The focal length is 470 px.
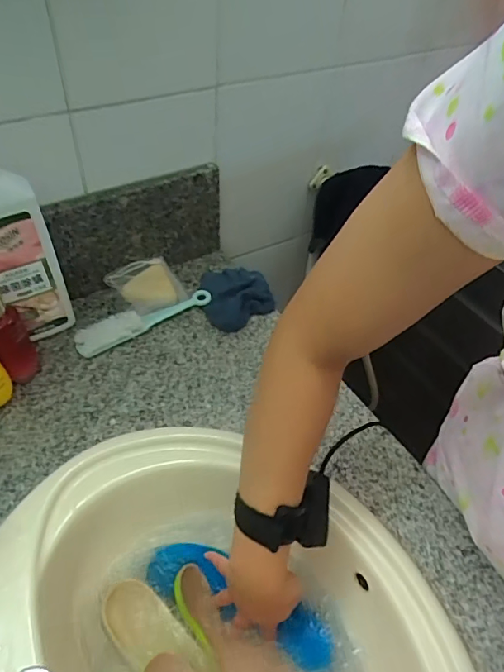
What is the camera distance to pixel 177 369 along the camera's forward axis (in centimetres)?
63.4

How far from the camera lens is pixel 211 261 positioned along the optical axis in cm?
77.8

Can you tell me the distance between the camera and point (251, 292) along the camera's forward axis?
2.334 feet

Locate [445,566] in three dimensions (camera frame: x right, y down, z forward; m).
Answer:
(0.202, 0.240, 0.487)

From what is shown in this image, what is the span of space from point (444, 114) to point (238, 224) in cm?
64.3

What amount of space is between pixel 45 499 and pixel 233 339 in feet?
1.038

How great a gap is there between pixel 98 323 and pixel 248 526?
0.360 metres

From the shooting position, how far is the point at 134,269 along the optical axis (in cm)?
71.2

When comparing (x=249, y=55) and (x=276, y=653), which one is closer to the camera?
(x=276, y=653)

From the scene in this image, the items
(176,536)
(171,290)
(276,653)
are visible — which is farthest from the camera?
(171,290)

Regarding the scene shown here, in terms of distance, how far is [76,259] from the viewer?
2.158ft

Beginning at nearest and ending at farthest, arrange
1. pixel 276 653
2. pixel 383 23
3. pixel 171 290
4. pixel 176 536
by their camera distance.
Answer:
pixel 276 653 < pixel 176 536 < pixel 171 290 < pixel 383 23

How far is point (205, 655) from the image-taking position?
0.485 meters

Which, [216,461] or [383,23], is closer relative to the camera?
[216,461]

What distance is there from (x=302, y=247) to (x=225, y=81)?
36.0 cm

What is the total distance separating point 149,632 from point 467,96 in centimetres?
54.8

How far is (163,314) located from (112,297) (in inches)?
3.42

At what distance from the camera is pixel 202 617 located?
1.703 ft

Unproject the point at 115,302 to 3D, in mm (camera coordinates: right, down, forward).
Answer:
(-205, -50, 703)

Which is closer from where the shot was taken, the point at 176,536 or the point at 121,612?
the point at 121,612

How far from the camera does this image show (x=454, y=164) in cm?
24.0

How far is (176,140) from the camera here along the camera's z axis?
698mm

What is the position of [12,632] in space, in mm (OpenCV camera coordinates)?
(-217, 269, 413)
